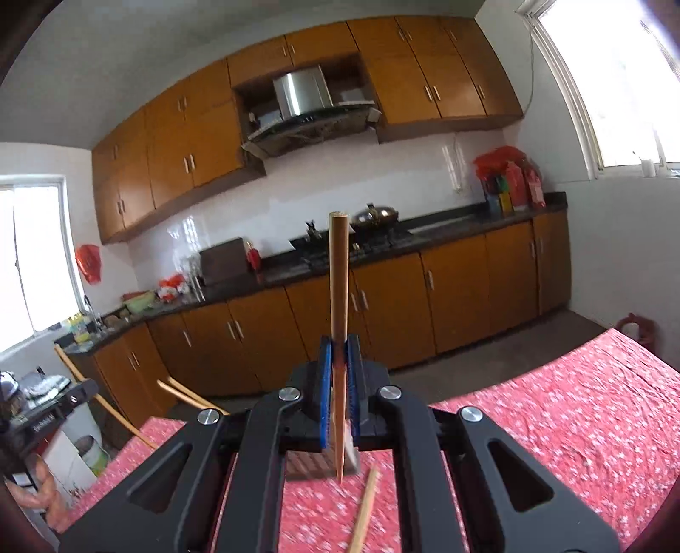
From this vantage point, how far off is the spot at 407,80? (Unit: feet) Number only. 4.4
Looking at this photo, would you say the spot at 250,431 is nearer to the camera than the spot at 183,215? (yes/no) Yes
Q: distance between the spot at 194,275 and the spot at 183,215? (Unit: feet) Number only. 1.8
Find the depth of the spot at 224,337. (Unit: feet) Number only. 4.9
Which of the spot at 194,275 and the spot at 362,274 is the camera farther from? spot at 194,275
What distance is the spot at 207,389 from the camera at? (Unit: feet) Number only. 5.3
